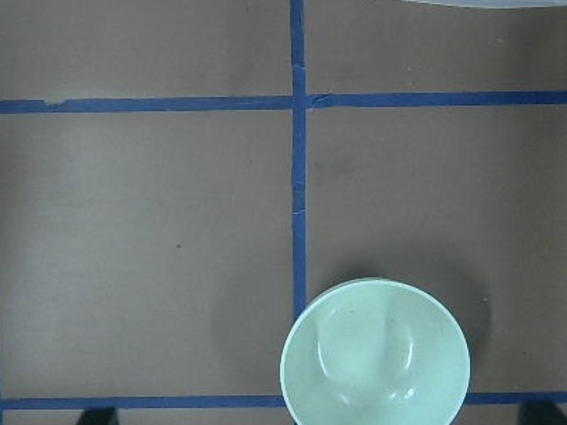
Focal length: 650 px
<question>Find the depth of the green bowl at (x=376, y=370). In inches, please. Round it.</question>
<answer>Estimated at 21 in.</answer>
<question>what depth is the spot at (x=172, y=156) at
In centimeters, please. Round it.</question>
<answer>49 cm.</answer>
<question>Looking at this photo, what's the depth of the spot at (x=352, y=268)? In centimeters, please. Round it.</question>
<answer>Approximately 51 cm.</answer>
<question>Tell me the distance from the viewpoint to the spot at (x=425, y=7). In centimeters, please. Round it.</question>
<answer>The camera is 47 cm from the spot at (x=425, y=7).</answer>
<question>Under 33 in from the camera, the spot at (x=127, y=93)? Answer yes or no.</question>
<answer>Yes.</answer>
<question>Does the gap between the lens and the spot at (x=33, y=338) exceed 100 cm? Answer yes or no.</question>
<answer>No.</answer>
